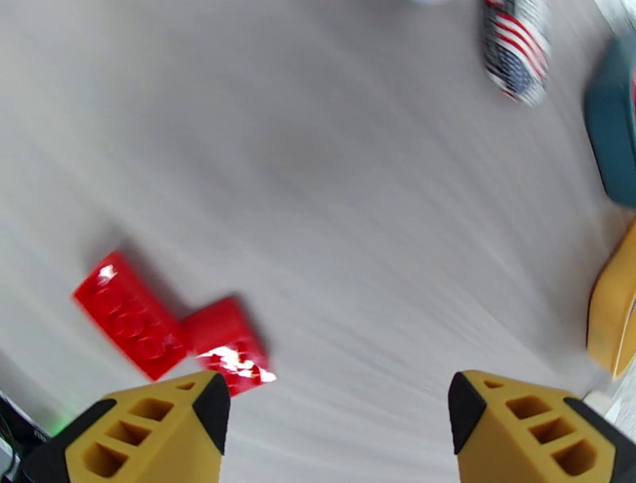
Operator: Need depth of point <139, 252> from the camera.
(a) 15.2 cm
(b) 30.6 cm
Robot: (a)
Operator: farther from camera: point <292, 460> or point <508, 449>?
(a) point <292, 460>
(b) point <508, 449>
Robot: (a)
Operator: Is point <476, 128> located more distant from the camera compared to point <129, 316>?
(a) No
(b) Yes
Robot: (b)
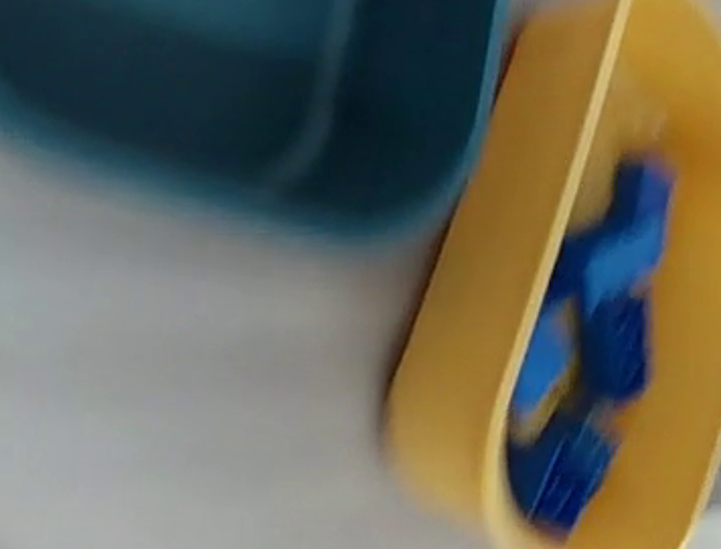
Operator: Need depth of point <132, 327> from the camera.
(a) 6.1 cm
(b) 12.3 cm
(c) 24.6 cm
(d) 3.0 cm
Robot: (c)
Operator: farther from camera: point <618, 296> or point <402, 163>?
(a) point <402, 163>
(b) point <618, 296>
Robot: (b)
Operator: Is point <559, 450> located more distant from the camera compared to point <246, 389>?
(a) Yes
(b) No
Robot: (a)
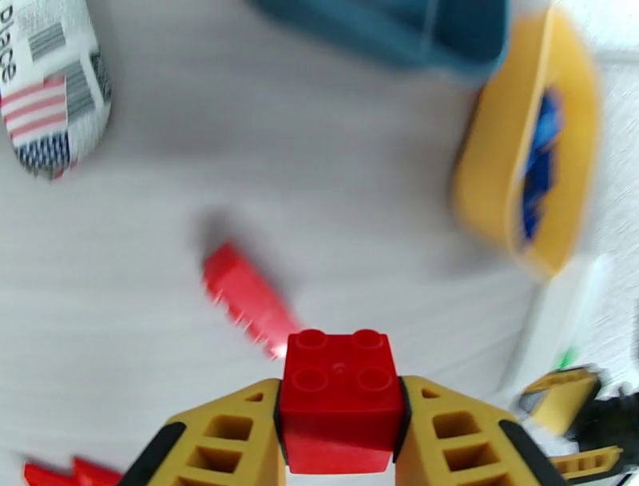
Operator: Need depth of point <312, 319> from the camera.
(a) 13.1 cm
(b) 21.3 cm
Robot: (b)
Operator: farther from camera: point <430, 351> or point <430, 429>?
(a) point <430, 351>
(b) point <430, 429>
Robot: (a)
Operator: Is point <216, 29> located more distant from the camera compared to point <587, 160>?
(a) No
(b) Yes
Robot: (a)
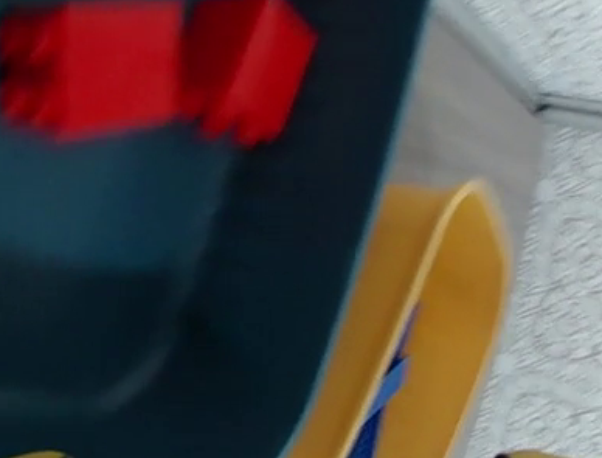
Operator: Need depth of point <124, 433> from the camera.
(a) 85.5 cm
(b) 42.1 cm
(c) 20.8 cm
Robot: (c)
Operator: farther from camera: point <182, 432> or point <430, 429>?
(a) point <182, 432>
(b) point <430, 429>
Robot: (b)
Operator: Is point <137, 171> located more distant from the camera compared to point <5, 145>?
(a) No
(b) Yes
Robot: (b)
